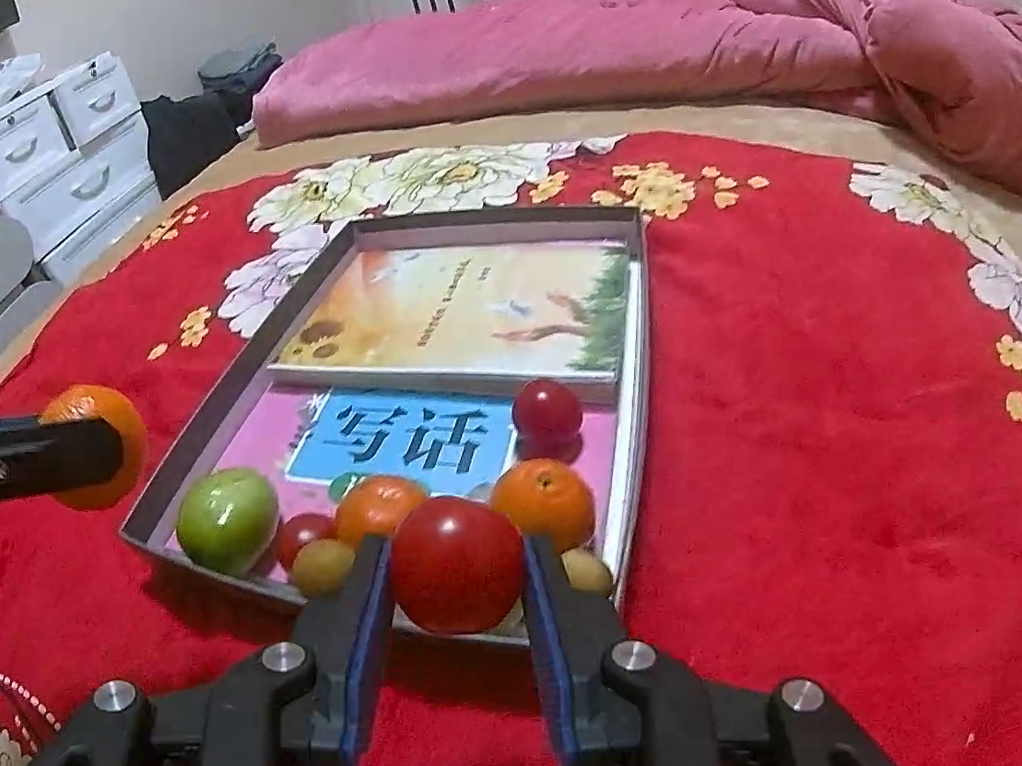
Give me the width of the red tomato near <454, 555>, please. I need it in cm.
Answer:
Approx. 2.7 centimetres.
Can you measure the red tomato near <454, 555> to the green apple near <229, 509> (cm)?
Answer:
Approx. 15.5 centimetres.
Quick one: depth of the green apple (cm)?
Answer:
Approx. 22.6 centimetres.
